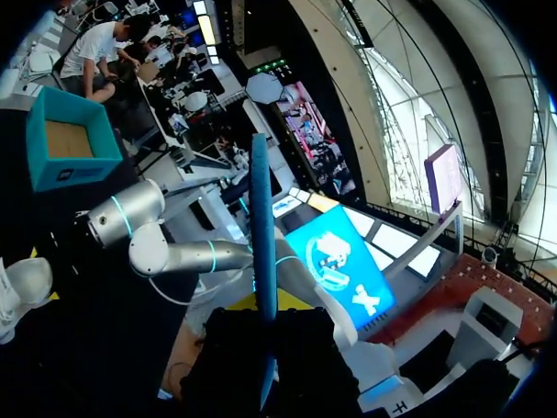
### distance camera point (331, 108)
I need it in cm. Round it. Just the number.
542

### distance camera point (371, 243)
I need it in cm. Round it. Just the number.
340

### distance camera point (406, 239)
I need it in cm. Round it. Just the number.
285

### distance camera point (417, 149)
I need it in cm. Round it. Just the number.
419

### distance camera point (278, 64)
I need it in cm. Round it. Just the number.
530

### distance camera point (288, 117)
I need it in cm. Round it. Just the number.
594

